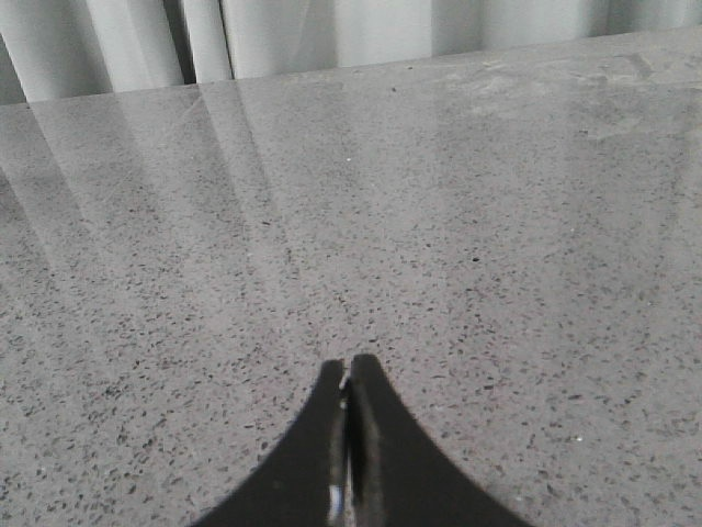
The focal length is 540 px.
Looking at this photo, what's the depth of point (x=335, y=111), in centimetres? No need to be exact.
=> Close to 47 cm.
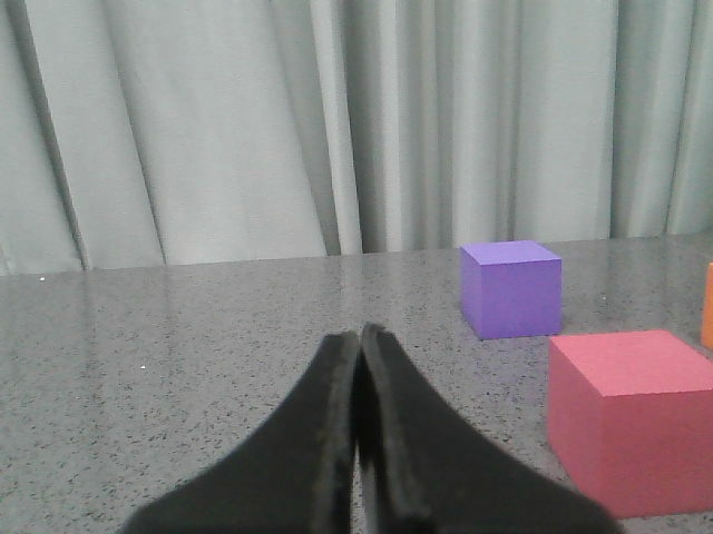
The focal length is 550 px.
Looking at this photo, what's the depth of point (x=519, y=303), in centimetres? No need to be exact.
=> Close to 41 cm.
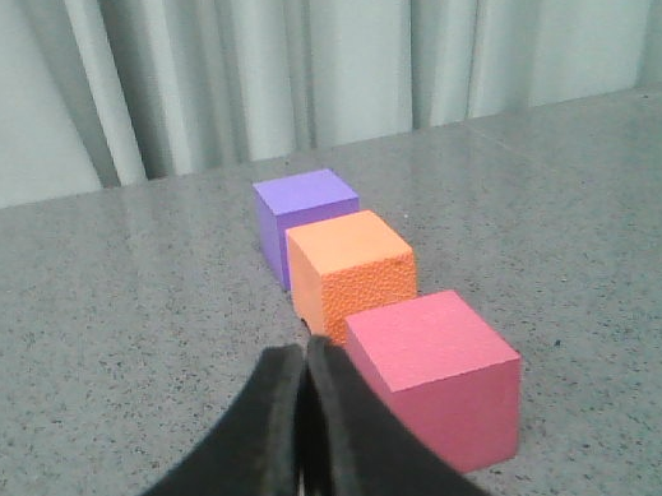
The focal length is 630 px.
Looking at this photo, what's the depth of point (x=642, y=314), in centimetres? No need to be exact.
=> Close to 39 cm.
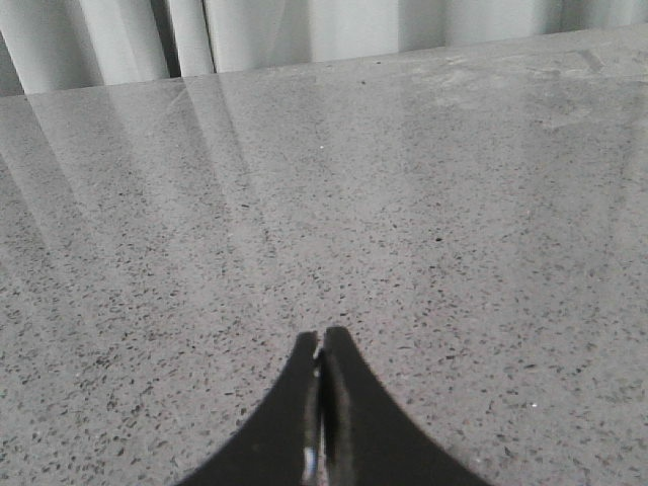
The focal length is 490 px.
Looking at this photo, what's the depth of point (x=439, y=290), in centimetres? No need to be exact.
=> Close to 22 cm.
